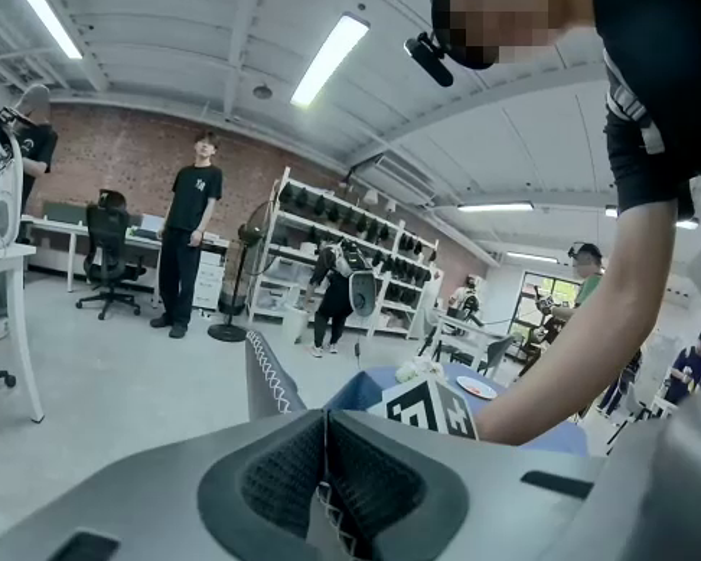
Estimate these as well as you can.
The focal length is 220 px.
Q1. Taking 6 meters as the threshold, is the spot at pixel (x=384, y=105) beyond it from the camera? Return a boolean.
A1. false

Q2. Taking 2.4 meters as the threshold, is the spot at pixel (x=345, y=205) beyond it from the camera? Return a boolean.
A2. true

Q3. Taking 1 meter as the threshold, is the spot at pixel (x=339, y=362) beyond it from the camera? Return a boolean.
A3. true

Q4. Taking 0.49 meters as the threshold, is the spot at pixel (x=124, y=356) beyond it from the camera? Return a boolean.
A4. true

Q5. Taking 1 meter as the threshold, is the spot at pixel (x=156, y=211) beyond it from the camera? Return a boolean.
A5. true

